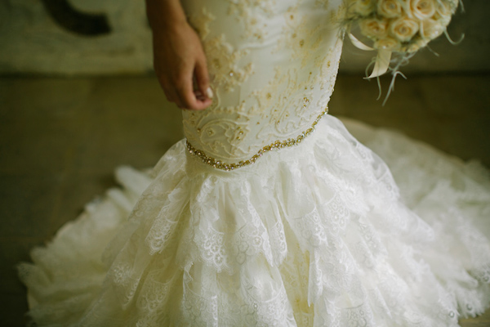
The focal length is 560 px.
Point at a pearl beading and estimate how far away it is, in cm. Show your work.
Location: (259, 154)
Endpoints: (203, 162), (327, 113)
Size in the image = √((327 - 203)² + (162 - 113)²) = 133 px
True size ≈ 29.3 cm
Depth = focal length · true size / size in the image = 560 · 29.3 / 133 = 123.4 cm
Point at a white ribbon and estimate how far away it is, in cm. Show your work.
Location: (379, 58)
Endpoints: (349, 33), (387, 70)
Size in the image = √((387 - 349)² + (70 - 33)²) = 53 px
True size ≈ 11.1 cm
Depth = focal length · true size / size in the image = 560 · 11.1 / 53 = 117.3 cm
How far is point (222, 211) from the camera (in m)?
1.262
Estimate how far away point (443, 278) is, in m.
1.578
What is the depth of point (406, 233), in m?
1.530
